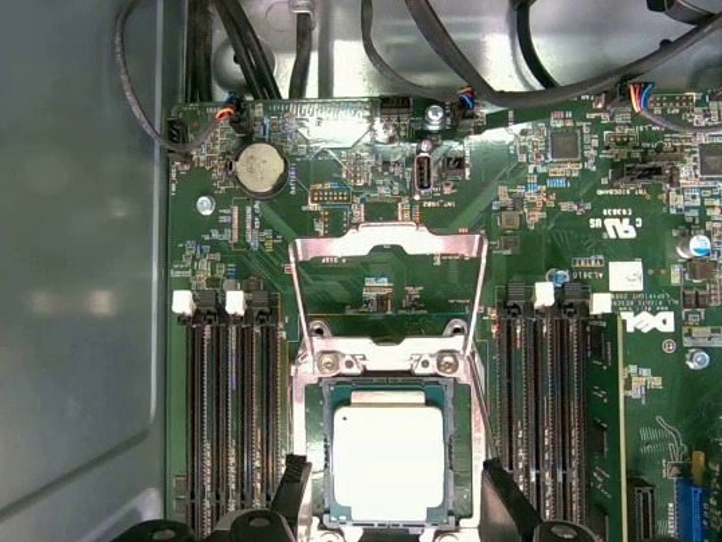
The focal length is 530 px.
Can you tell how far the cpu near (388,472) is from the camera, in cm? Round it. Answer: 21 cm
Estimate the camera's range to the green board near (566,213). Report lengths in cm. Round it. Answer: 22 cm
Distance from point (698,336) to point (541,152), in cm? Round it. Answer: 10 cm
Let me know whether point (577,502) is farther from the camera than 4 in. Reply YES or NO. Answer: YES
